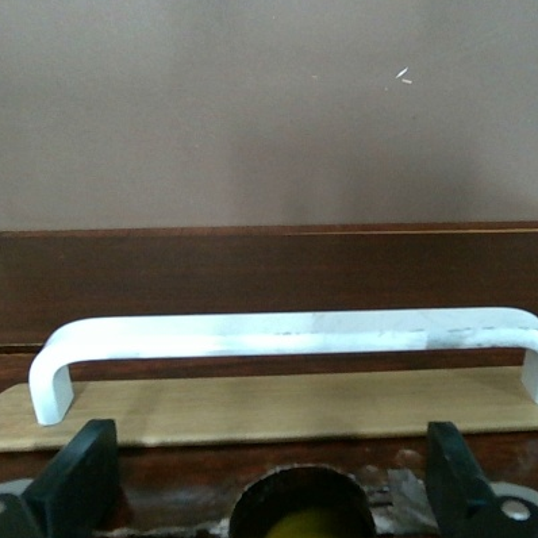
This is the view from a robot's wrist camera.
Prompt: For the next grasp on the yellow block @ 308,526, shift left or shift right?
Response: The yellow block @ 308,526? right.

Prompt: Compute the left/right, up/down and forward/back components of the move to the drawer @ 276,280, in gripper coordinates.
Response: The gripper should go 0.4 cm to the left, 4.1 cm up and 9.2 cm forward.

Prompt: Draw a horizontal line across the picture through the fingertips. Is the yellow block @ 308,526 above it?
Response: No.

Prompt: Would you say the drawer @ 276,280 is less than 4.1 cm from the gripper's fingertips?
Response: no

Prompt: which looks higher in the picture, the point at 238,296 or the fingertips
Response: The point at 238,296 is higher in the picture.

